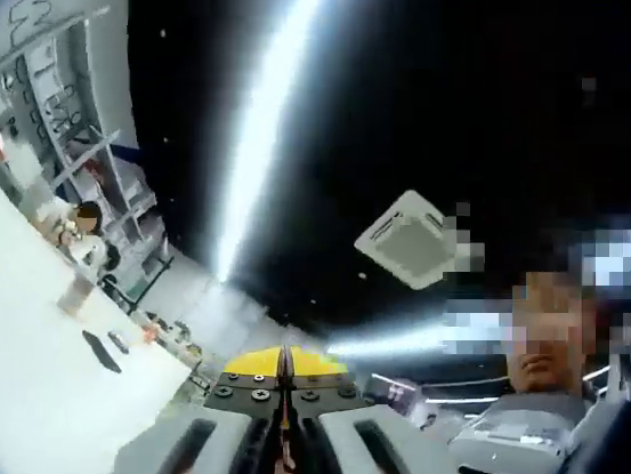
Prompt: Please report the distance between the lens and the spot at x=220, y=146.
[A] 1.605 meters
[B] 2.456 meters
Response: [B]

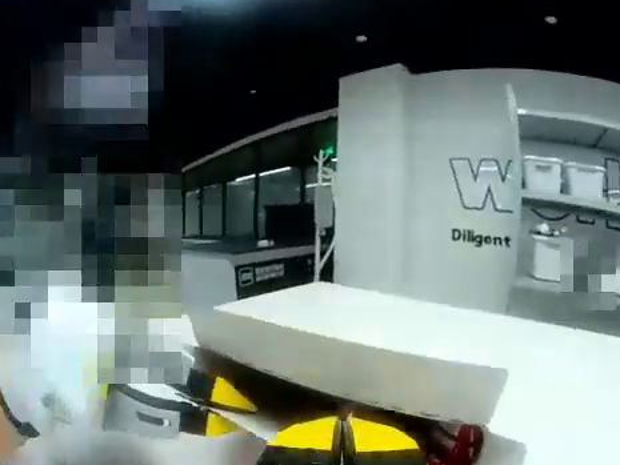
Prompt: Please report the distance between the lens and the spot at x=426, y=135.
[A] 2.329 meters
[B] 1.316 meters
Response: [A]

